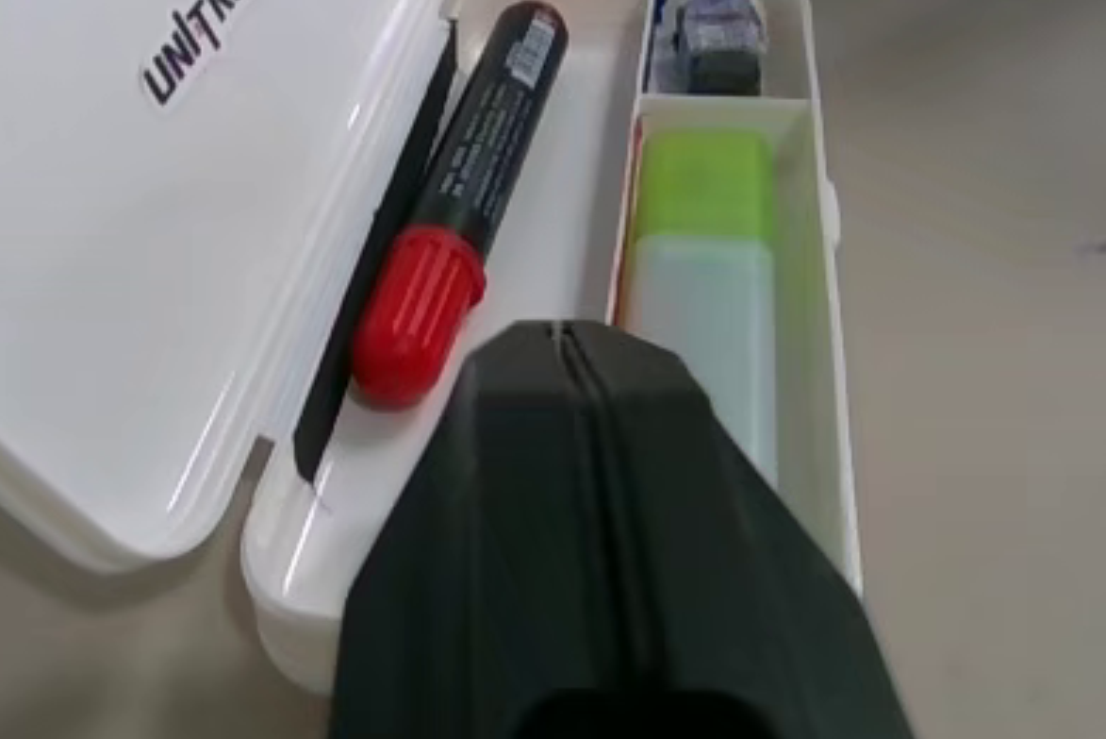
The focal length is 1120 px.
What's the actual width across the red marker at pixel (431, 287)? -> About 1.6 cm.
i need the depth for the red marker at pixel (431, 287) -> About 20.1 cm.
